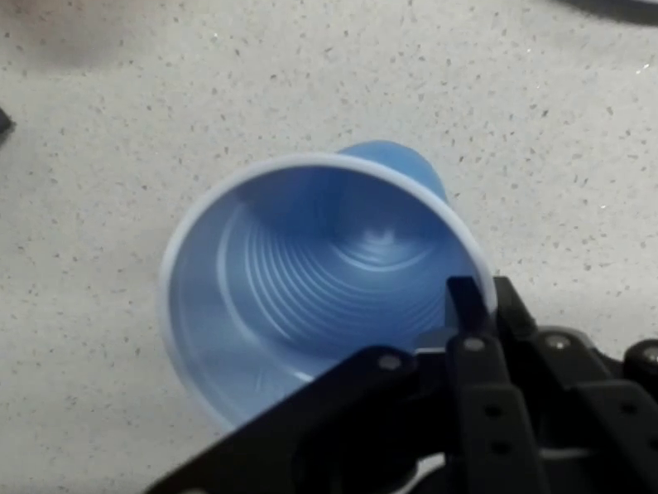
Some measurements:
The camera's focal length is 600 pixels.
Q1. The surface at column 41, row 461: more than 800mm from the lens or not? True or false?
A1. False

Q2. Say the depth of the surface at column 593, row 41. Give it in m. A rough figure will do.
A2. Approximately 0.27m

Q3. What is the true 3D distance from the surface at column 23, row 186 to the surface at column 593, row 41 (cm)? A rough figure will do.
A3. Approximately 30cm

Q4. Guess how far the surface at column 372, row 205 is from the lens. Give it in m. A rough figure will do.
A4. Approximately 0.24m

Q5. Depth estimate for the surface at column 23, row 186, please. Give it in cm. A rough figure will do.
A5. Approximately 33cm

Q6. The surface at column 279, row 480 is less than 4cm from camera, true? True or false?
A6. False

